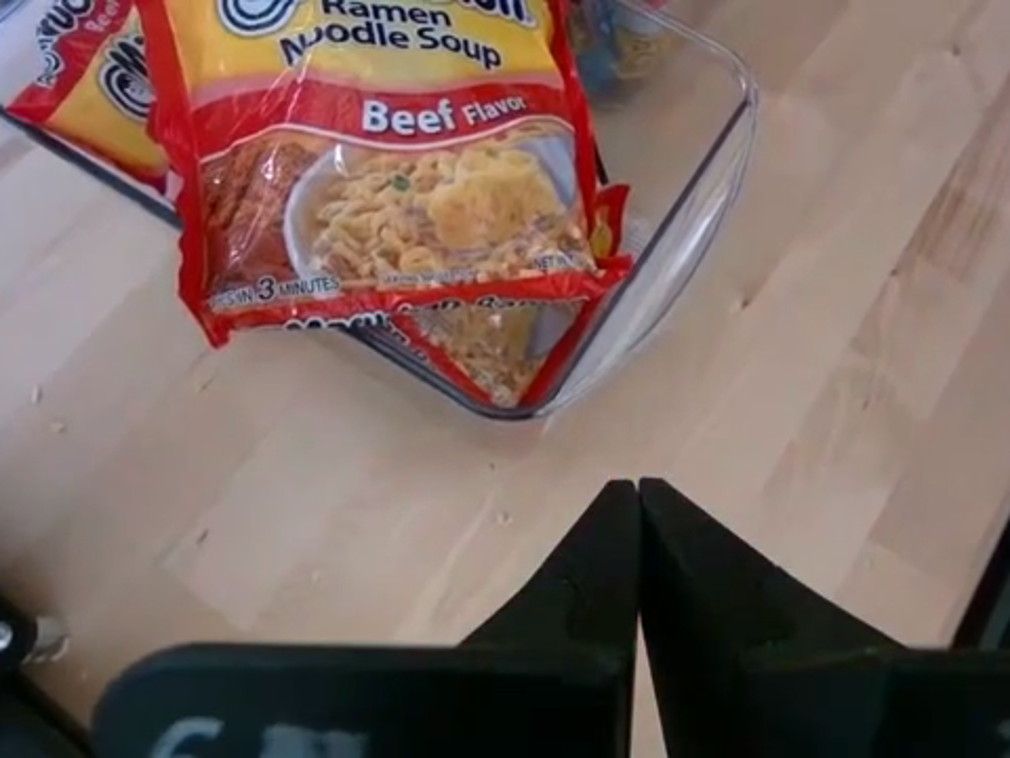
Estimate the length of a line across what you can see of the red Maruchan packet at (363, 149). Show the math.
Actual size ≈ 12.6 cm
Opposite edges: (180, 172), (587, 121)
Size in the image = √((587 - 180)² + (172 - 121)²) = 410 px
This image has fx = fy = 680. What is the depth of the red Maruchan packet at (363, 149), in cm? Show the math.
Depth = focal length × actual size / size in the image = 680 × 12.6 / 410 = 20.9 cm
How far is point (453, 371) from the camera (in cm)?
21.7
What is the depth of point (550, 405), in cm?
20.0
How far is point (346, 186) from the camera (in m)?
0.196
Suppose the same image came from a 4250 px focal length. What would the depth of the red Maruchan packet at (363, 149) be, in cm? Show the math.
Depth = focal length × actual size / size in the image = 4250 × 12.6 / 410 = 130.6 cm
